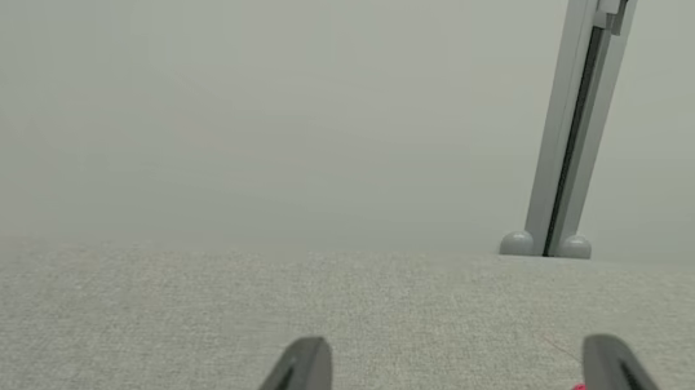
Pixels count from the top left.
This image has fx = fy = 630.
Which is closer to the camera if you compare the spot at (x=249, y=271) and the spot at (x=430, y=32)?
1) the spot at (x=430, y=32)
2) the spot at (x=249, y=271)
2) the spot at (x=249, y=271)
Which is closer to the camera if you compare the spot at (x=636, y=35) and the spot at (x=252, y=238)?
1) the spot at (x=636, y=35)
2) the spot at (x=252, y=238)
1) the spot at (x=636, y=35)
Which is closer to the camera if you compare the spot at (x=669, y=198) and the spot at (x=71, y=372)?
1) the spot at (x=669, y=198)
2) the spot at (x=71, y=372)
2) the spot at (x=71, y=372)
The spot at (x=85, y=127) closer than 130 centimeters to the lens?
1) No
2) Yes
2) Yes
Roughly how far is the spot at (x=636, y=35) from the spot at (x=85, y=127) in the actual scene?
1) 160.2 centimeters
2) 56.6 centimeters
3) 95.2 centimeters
2) 56.6 centimeters
